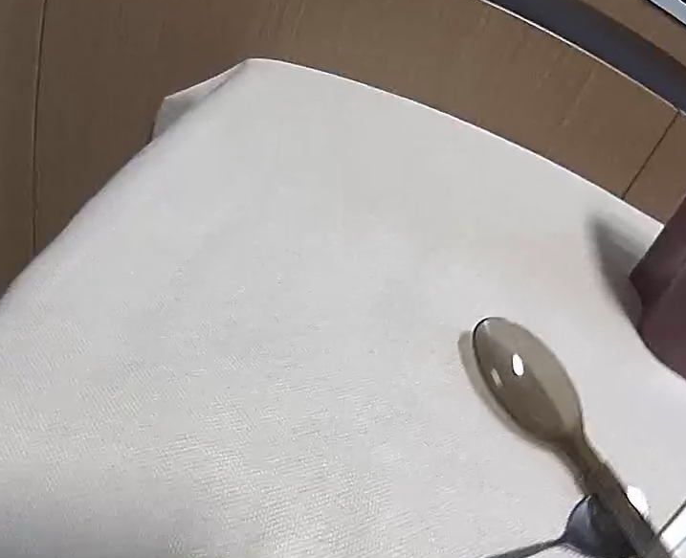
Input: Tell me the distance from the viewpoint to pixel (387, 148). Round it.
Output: It's roughly 31 cm from the lens.
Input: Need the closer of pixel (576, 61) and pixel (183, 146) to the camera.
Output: Pixel (183, 146) is closest.
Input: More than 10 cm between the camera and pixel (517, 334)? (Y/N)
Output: Y
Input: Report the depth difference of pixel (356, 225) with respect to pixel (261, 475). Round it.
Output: Pixel (356, 225) sits 10 cm further back.
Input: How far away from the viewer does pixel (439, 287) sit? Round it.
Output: It's roughly 23 cm from the lens.
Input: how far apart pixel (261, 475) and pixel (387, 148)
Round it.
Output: About 21 cm.
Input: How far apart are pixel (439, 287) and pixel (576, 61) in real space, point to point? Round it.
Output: It comes to 22 cm.
